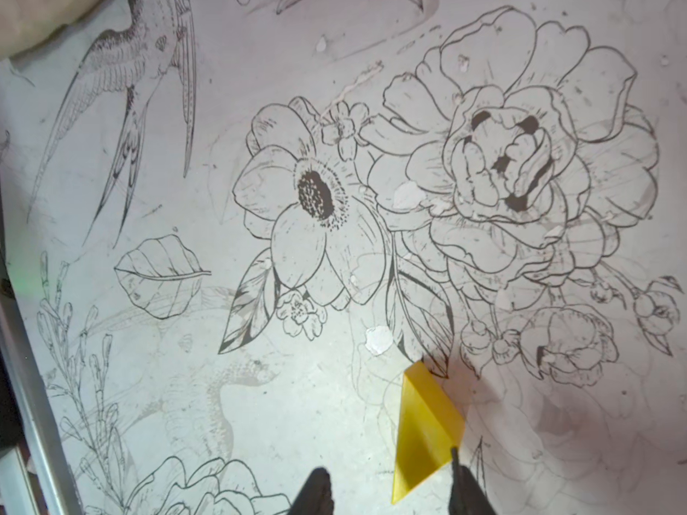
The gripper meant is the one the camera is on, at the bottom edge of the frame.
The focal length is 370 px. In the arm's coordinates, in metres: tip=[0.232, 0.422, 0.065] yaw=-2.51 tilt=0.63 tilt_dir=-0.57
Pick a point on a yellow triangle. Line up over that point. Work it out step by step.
Yellow triangle: at (426, 433)
Where the gripper would land: (409, 458)
Error right in the picture ≈ 0.005 m
Error up in the picture ≈ 0.007 m
Picture right, in the arm's axes = (cos(yaw), sin(yaw)) = (cos(-2.51), sin(-2.51)) = (-0.807, -0.590)
Picture up, in the arm's axes = (-sin(yaw), cos(yaw)) = (0.590, -0.807)
Move = error right × picture right + error up × picture up = 0.005 × (-0.807, -0.590) + 0.007 × (0.590, -0.807) = (0.000, -0.009) m
Target = tip + move = (0.232, 0.422) + (0.000, -0.009) = (0.232, 0.413) m
Length of the move = √(0.000² + (-0.009)²) = 0.009 m
Lined up to begin with (within 0.02 m)? 0.009 < 0.02, so yes
